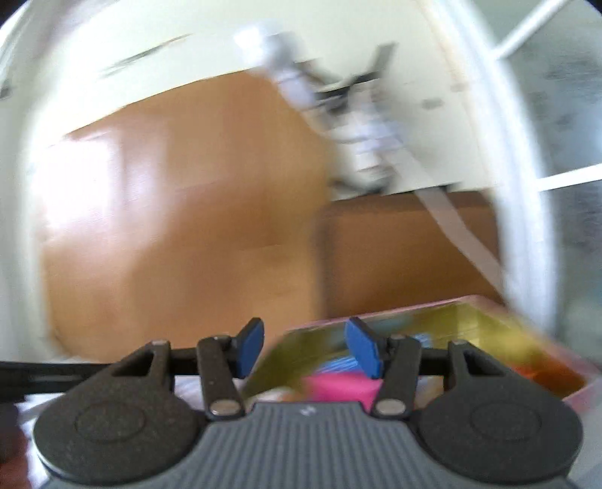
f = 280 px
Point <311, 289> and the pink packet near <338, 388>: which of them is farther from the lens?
Point <311, 289>.

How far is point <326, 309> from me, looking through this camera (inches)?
Approx. 18.0 inches.

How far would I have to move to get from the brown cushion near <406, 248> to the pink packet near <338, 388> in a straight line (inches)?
Approx. 10.8 inches.

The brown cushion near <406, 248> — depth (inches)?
Approx. 17.4 inches.

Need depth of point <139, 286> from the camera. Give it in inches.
Approx. 18.0 inches.

